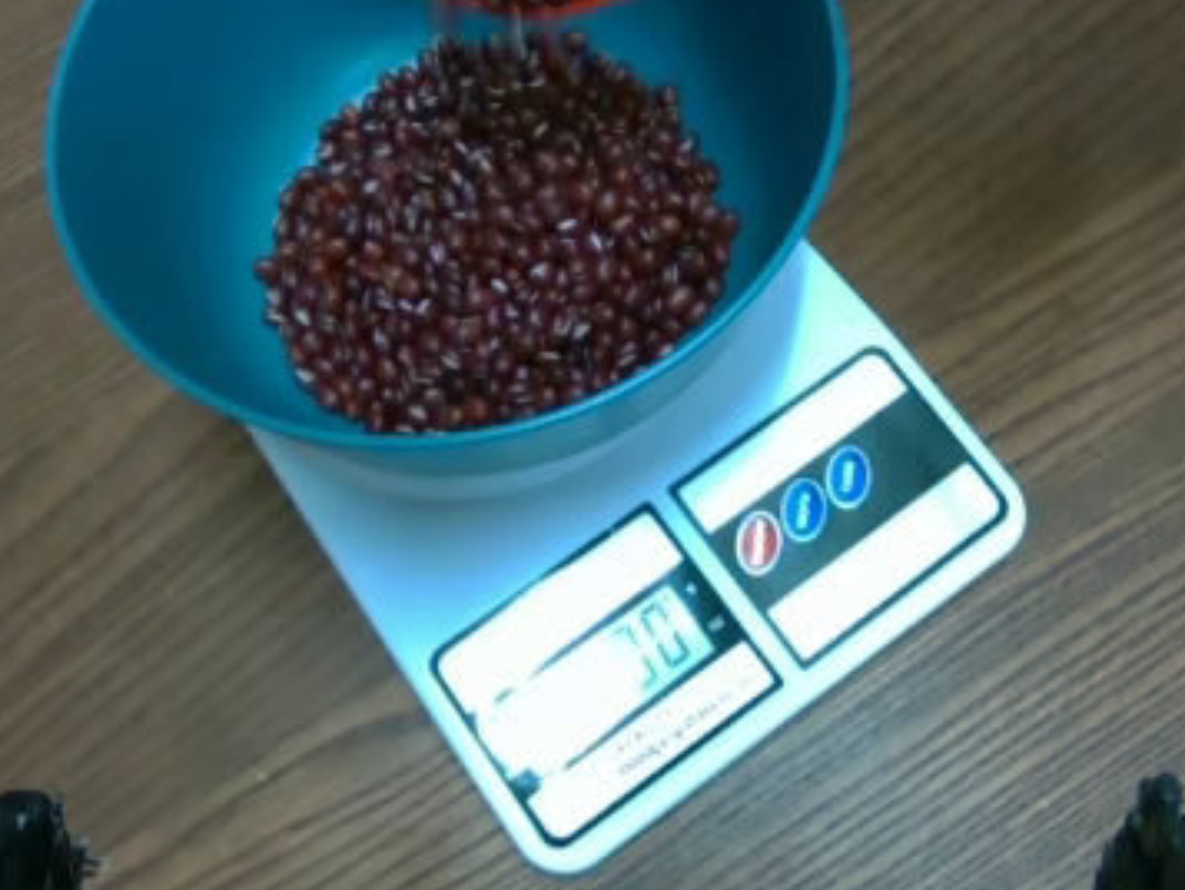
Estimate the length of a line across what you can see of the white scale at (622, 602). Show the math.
Real size ≈ 15.1 cm
Opposite edges: (399, 665), (898, 342)
Apparent size = √((898 − 399)² + (665 − 342)²) = 594 px
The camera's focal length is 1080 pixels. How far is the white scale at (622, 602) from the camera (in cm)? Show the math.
Distance from the camera = focal length × real size ÷ apparent size = 1080 × 15.1 ÷ 594 = 27.5 cm
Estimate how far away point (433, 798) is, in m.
0.27
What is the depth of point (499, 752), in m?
0.26
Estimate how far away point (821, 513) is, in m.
0.27
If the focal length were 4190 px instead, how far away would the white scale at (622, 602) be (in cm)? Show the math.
Distance from the camera = focal length × real size ÷ apparent size = 4190 × 15.1 ÷ 594 = 106.5 cm
